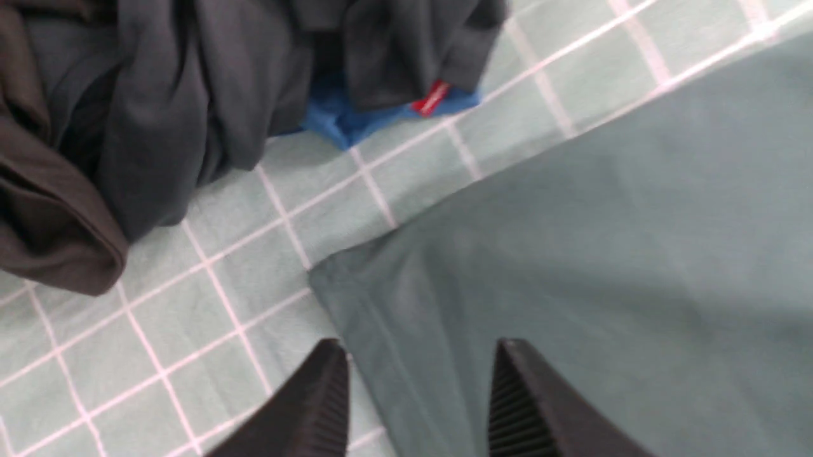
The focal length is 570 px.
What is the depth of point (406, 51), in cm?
24.4
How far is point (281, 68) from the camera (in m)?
0.24
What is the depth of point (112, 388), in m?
0.30
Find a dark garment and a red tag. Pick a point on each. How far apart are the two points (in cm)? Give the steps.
Dark garment: pixel (619, 254), depth ≈ 26.3 cm
Red tag: pixel (424, 105), depth ≈ 27.2 cm
Offset across the image ≈ 11.4 cm
Depth offset = 27.2 - 26.3 = 0.9 cm
Total distance = sqrt(offset across the image^2 + depth offset^2) = sqrt(11.4^2 + 0.9^2) = 11.4 cm
